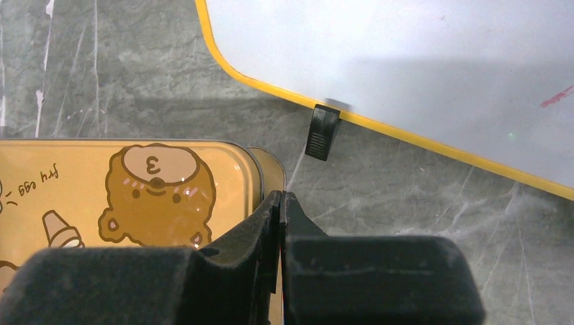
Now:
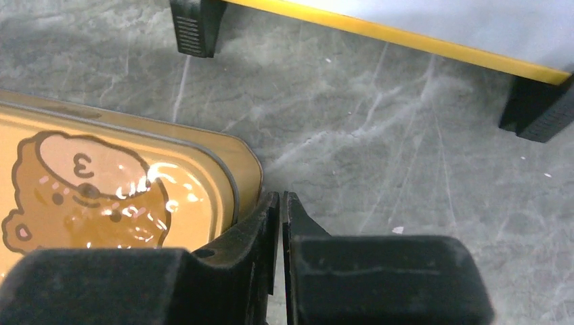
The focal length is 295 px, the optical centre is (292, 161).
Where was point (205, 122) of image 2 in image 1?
[309, 205]
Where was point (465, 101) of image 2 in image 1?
[548, 219]
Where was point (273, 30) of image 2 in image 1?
[377, 140]
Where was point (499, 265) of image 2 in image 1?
out of view
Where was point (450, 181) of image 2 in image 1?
[532, 291]
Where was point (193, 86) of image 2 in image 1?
[304, 174]
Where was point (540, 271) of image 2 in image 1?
out of view
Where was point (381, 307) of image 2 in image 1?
on the gripper
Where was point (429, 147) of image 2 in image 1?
[511, 256]
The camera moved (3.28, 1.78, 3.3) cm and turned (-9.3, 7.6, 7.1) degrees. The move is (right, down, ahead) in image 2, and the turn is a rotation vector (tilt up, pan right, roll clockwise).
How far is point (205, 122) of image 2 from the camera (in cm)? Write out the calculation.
Same point in image 1: (309, 205)
Lens distortion: small
Without the rotation = (309, 205) rotated by (9.3, -7.6, -7.1) degrees = (272, 157)
Shift in x = 272 − 205 = 67 px
Pixels from centre = 272 − 292 = -20 px
Depth = (focal length × move right − pixels from centre × move ahead) / shift = (295 × 3.28 − (-20) × 3.3) / 67 = (967.6 − (-66)) / 67 = 1033.6 / 67 = 15.4 cm
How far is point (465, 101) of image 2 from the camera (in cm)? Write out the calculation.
Same point in image 1: (548, 219)
Lens distortion: small
Without the rotation = (548, 219) rotated by (9.3, -7.6, -7.1) degrees = (486, 141)
Shift in y = 141 − 101 = 40 px
Pixels from centre = 141 − 161 = -20 px
Depth = (focal length × move down − pixels from centre × move ahead) / shift = (295 × 1.78 − (-20) × 3.3) / 40 = (525.1 − (-66)) / 40 = 591.1 / 40 = 14.8 cm
